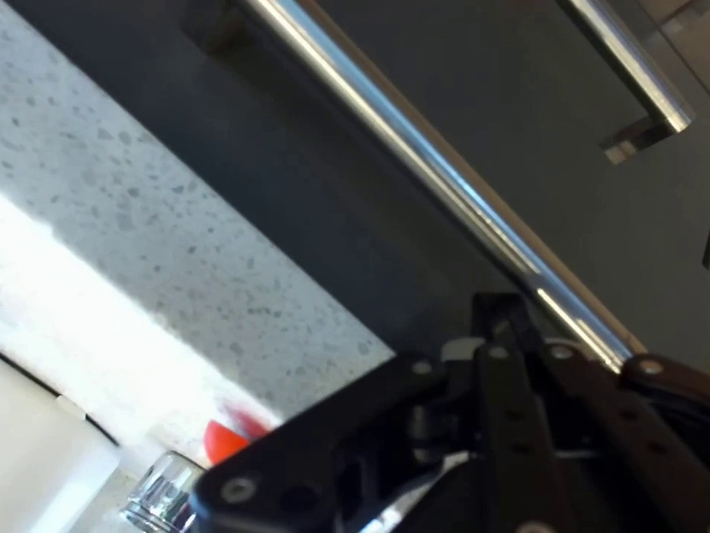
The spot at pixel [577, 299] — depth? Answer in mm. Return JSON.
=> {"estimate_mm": 144}
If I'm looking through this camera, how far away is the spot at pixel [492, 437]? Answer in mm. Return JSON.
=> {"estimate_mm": 89}
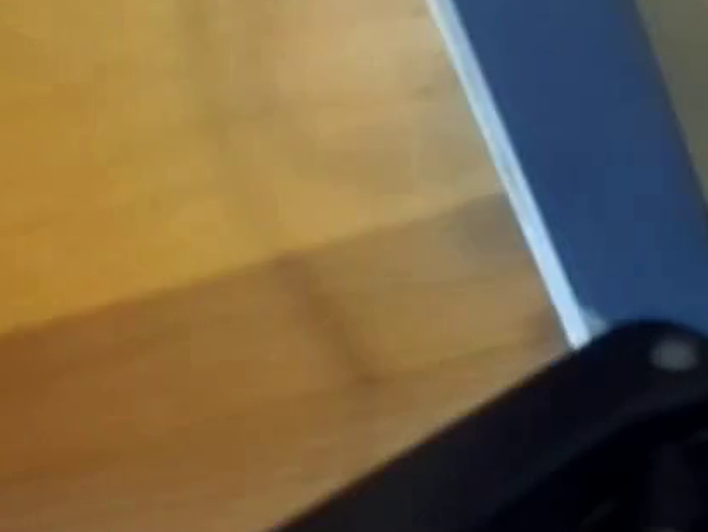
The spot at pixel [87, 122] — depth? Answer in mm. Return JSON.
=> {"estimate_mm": 291}
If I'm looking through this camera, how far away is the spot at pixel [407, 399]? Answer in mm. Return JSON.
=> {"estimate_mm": 283}
